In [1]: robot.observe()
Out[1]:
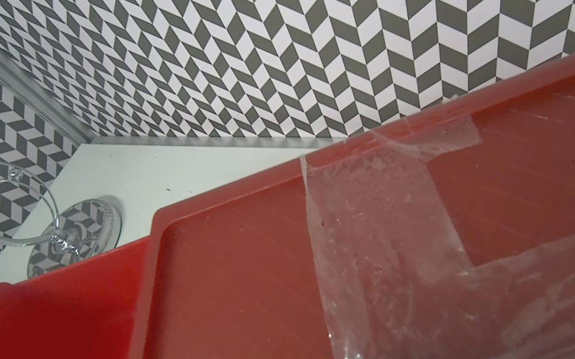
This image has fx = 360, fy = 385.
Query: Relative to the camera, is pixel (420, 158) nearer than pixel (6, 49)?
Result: Yep
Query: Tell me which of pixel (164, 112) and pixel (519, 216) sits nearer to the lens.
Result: Pixel (519, 216)
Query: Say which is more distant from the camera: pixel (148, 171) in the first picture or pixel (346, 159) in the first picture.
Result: Pixel (148, 171) in the first picture
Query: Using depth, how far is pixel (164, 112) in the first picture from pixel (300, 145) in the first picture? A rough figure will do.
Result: 24 centimetres
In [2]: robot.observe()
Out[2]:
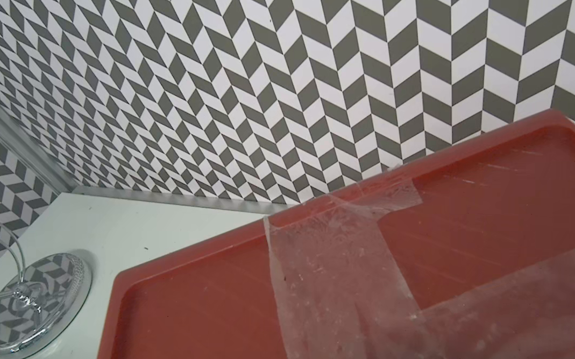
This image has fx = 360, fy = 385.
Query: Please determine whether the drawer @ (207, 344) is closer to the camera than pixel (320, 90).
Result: Yep
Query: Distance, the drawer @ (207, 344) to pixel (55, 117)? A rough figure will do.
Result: 60 centimetres
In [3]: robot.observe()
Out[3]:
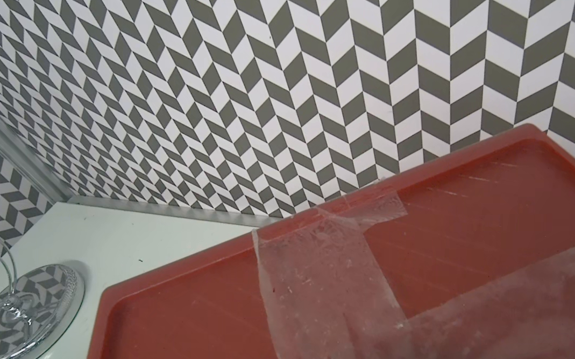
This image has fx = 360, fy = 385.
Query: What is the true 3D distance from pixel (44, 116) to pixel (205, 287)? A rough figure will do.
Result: 56 centimetres
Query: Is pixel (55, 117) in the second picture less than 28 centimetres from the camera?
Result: Nope
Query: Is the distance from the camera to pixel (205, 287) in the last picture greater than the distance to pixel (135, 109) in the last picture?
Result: Nope
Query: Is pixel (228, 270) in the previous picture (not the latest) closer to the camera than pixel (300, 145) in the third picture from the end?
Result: Yep
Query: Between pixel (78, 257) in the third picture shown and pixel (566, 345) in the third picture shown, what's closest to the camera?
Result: Pixel (566, 345) in the third picture shown
